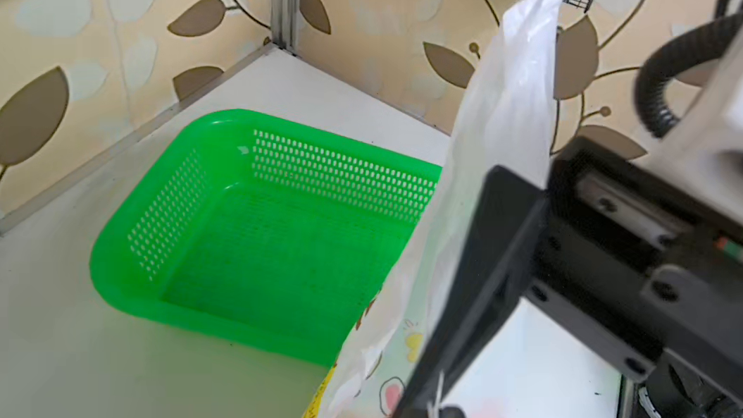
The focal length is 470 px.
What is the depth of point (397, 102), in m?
0.90
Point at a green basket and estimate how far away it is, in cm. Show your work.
Location: (251, 243)
Edge pixels: (228, 339), (291, 123)
Size in pixels = sqrt((291 - 228)**2 + (339 - 123)**2) = 225 px
Real size ~ 25.7 cm
Depth = focal length * real size / size in pixels = 470 * 25.7 / 225 = 53.7 cm
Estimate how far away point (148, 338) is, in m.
0.48
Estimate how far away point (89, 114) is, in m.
0.59
